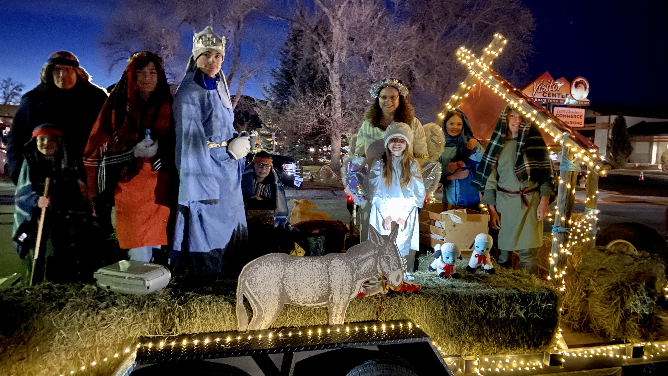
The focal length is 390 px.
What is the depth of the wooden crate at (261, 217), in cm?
457.0
